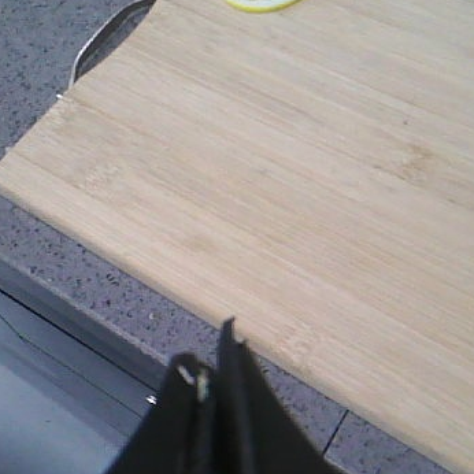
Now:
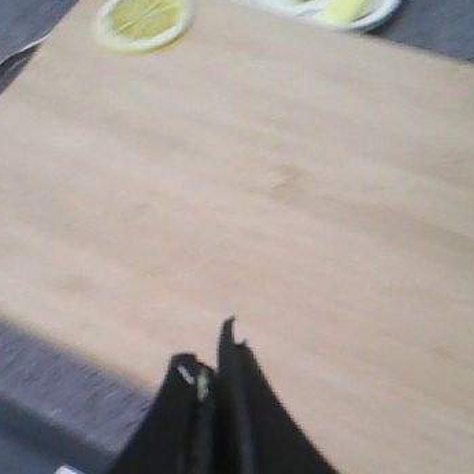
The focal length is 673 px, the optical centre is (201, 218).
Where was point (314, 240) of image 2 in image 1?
[445, 227]
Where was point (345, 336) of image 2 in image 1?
[472, 333]
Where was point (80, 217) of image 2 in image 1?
[200, 177]
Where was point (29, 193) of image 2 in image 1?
[151, 147]
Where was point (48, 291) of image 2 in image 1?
[166, 249]
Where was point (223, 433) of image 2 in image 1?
on the gripper
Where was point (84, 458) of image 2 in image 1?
hidden
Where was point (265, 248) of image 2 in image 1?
[391, 230]
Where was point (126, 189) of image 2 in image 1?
[249, 153]
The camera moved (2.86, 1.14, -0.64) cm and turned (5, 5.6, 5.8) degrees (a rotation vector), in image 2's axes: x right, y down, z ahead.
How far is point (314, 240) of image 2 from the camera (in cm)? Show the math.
Match in image 1: (445, 227)
Lens distortion: small
Corrected for the turn = (445, 227) rotated by (-5, -5.6, -5.8) degrees = (376, 264)
Disparity in x = 376 - 314 = 62 px
Pixels from centre = 376 - 201 = 175 px
Depth = (focal length × move right - pixels from centre × move ahead) / disparity = (673 × 2.86 - 175 × (-0.64)) / 62 = (1924.78 - (-112)) / 62 = 2036.78 / 62 = 32.9 cm
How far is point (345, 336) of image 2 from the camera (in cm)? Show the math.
Match in image 1: (472, 333)
Lens distortion: small
Corrected for the turn = (472, 333) rotated by (-5, -5.6, -5.8) degrees = (415, 365)
Disparity in x = 415 - 345 = 70 px
Pixels from centre = 415 - 201 = 214 px
Depth = (focal length × move right - pixels from centre × move ahead) / disparity = (673 × 2.86 - 214 × (-0.64)) / 70 = (1924.78 - (-136.96)) / 70 = 2061.74 / 70 = 29.5 cm
